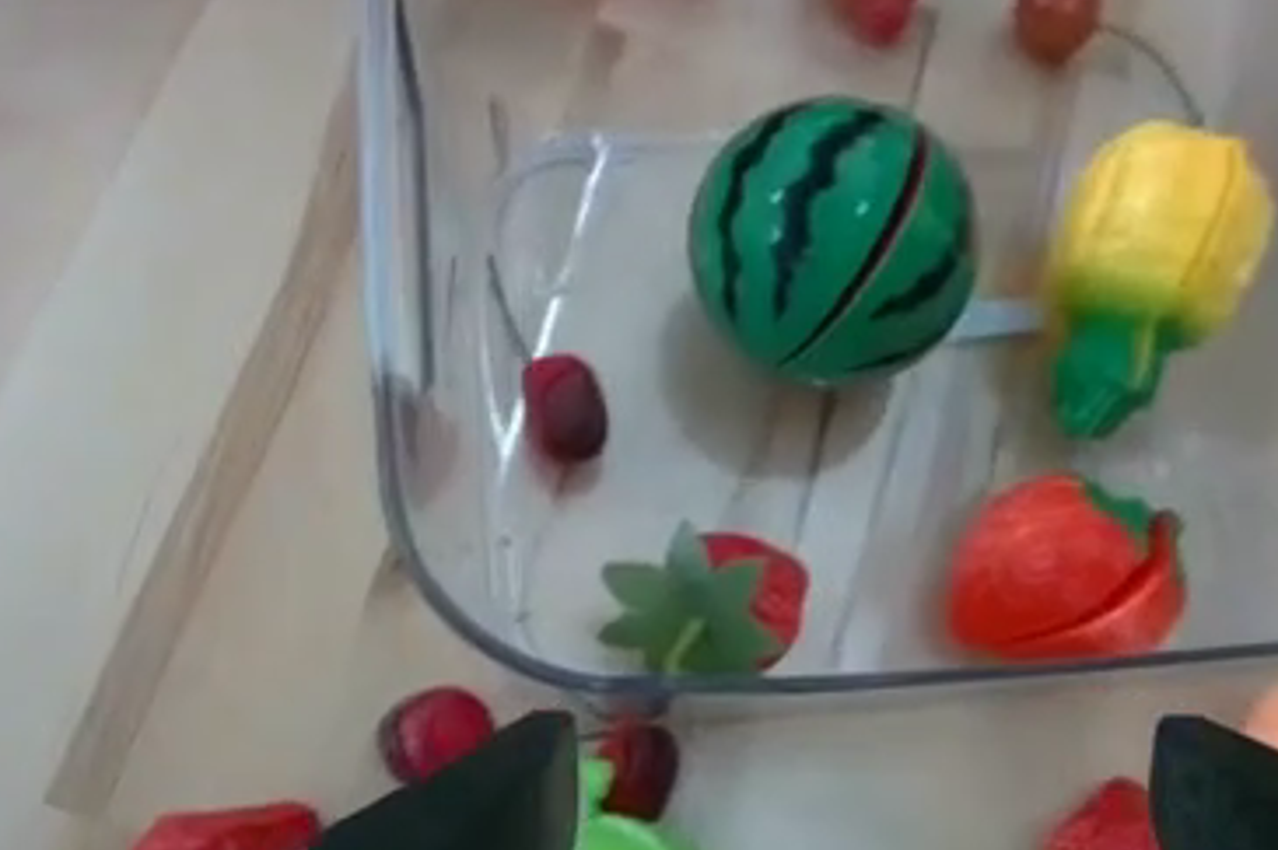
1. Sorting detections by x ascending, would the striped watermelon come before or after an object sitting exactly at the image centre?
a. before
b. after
b
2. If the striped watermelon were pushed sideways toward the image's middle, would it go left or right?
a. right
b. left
b
